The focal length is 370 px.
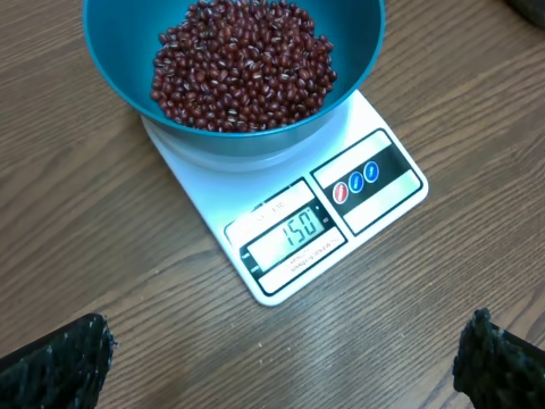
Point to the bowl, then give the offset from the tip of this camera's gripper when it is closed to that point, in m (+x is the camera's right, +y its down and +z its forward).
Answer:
(233, 46), offset (-0.029, -0.138, 0.147)

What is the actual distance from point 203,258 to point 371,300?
123mm

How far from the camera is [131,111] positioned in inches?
11.81

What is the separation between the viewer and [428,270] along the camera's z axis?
0.264 metres

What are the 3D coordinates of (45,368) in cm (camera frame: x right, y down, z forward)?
(-4.5, 3.2, 7.4)

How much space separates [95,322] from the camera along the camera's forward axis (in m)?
0.092

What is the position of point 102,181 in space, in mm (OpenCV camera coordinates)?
(-127, -17, 282)

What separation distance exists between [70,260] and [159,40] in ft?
0.547

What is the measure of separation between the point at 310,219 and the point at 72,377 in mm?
189

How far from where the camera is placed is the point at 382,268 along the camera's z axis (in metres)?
0.264

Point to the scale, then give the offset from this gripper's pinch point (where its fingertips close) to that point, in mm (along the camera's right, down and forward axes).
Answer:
(301, 227), offset (16, -18, 159)

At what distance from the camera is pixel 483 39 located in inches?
12.91

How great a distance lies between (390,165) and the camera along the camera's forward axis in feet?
0.881

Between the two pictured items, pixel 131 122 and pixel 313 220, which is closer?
pixel 313 220

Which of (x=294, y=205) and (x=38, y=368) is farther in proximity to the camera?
(x=294, y=205)

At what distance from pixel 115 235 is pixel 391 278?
0.659 feet

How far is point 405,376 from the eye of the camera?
0.242 m

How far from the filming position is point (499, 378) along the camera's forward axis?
0.079 meters
